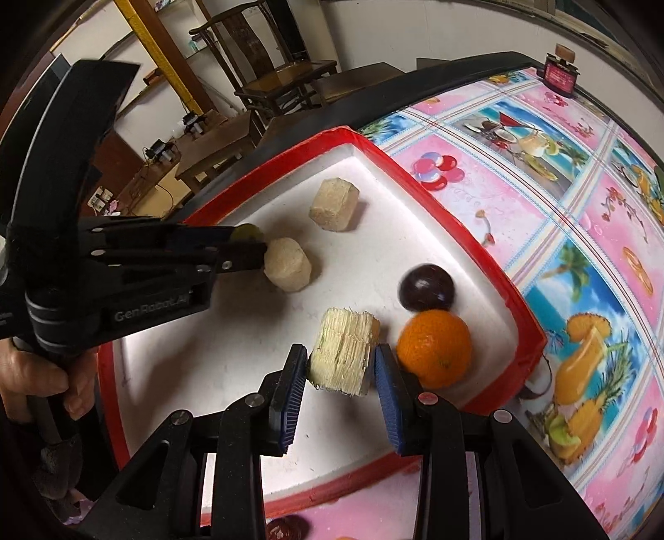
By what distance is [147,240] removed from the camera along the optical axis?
0.420 ft

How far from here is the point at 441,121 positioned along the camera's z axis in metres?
0.196

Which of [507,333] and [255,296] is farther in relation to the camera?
[255,296]

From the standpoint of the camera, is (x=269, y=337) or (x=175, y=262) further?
(x=269, y=337)

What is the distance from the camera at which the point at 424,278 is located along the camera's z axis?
11.8cm

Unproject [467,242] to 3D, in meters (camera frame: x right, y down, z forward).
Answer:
(0.068, -0.023, 0.123)

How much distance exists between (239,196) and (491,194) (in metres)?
0.194

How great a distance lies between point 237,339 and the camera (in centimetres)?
15.6

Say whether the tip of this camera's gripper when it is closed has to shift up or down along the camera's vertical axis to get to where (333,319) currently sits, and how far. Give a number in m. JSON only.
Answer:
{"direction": "up", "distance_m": 0.020}

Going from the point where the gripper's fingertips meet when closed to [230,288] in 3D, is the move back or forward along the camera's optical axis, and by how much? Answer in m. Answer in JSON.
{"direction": "forward", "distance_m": 0.042}

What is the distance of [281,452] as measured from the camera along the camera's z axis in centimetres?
6.3

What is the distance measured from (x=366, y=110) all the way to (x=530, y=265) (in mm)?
215

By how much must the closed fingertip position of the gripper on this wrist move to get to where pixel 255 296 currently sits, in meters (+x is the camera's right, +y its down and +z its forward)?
(-0.057, -0.029, 0.035)

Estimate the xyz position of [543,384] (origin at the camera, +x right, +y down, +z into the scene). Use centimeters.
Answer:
(12.0, 5.8, 10.5)

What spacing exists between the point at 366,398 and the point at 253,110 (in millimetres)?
1204

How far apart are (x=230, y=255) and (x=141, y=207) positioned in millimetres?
1616

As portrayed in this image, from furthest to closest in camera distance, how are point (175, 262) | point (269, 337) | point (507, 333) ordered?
1. point (269, 337)
2. point (507, 333)
3. point (175, 262)

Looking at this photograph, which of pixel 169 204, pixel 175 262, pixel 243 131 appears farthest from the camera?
pixel 169 204

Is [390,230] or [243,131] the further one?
[243,131]

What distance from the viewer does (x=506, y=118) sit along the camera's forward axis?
0.185 m

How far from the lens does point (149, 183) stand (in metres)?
1.175

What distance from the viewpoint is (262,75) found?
41.08 inches

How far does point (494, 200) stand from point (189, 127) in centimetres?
171.0

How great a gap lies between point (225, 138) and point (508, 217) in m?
1.038

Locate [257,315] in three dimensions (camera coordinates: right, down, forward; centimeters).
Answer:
(-5.2, 1.9, 15.8)

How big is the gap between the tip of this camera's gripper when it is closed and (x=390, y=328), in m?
0.031

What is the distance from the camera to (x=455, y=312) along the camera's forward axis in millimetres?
132
